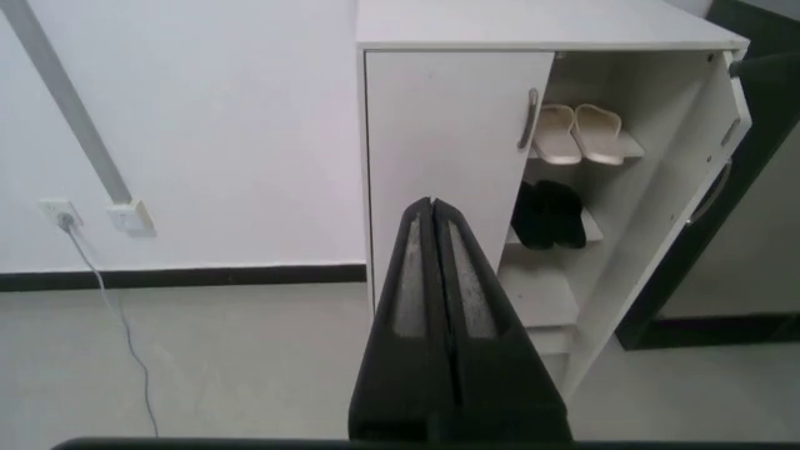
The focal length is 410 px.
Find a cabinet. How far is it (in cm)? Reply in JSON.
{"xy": [451, 149], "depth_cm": 63.0}
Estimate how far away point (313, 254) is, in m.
1.19
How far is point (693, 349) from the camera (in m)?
1.16
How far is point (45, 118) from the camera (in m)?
0.86
